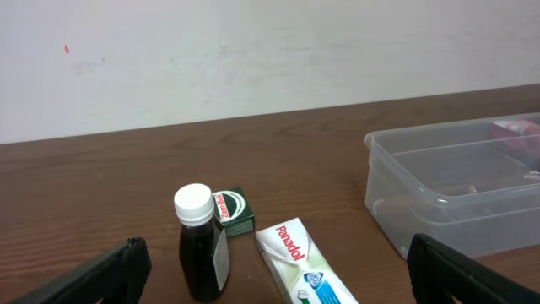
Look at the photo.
the white cap at pixel column 194, row 198, width
In cm, please. Roughly is fine.
3cm
Depth estimate for the small green box at pixel column 233, row 211, please.
[A] 10cm
[B] 32cm
[C] 18cm
[B]
